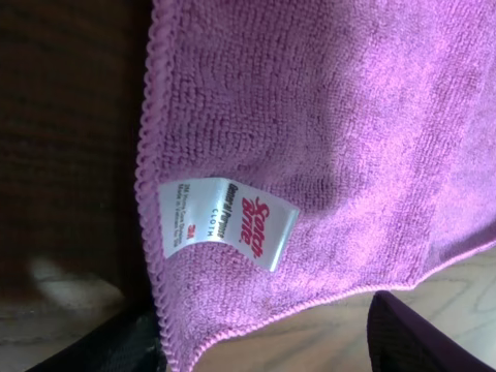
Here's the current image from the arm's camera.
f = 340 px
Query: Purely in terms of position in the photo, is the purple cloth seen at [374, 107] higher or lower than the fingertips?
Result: Higher
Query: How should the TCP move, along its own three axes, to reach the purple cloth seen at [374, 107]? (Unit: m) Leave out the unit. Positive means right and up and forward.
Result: [0.04, 0.05, 0.04]
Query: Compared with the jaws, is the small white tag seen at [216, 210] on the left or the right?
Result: left
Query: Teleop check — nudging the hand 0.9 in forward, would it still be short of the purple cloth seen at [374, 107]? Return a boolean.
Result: True
